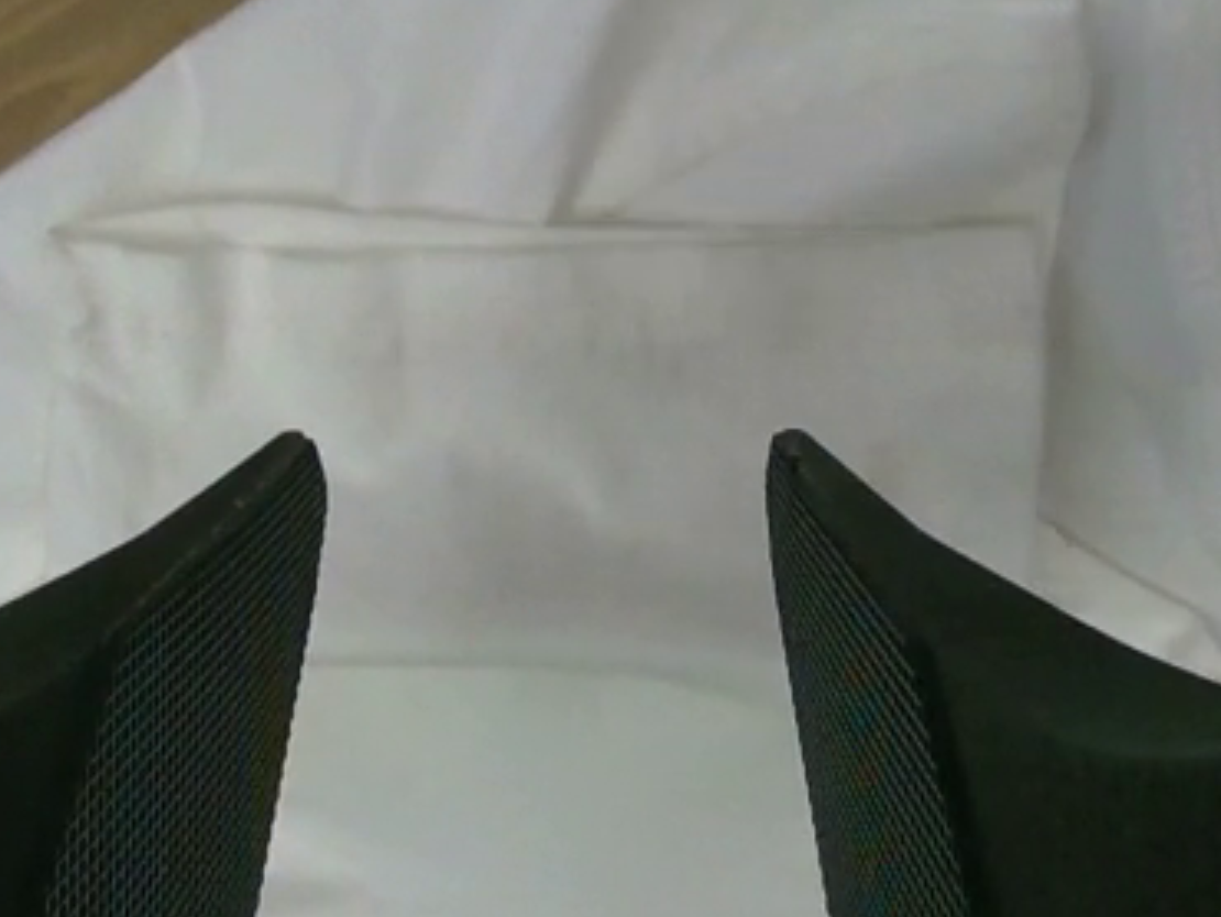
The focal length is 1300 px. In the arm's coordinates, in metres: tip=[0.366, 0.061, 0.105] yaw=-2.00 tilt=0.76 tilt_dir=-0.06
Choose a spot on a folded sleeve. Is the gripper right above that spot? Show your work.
Folded sleeve: pixel (582, 384)
Spot straight below the gripper: (720, 319)
Gap right in the image ≈ -0.026 m
Gap up in the image ≈ -0.013 m
Image right, in the arm's axes = (cos(yaw), sin(yaw)) = (cos(-2.00), sin(-2.00)) = (-0.416, -0.909)
Image up, in the arm's axes = (-sin(yaw), cos(yaw)) = (0.909, -0.416)
Move = gap right × image right + gap up × image up = -0.026 × (-0.416, -0.909) + (-0.013) × (0.909, -0.416) = (-0.001, 0.029) m
Target = tip + move = (0.366, 0.061) + (-0.001, 0.029) = (0.365, 0.090) m
Distance to move = √((-0.001)² + 0.029²) = 0.029 m
Lined up (within 0.02 m)? 0.029 ≥ 0.02, so no
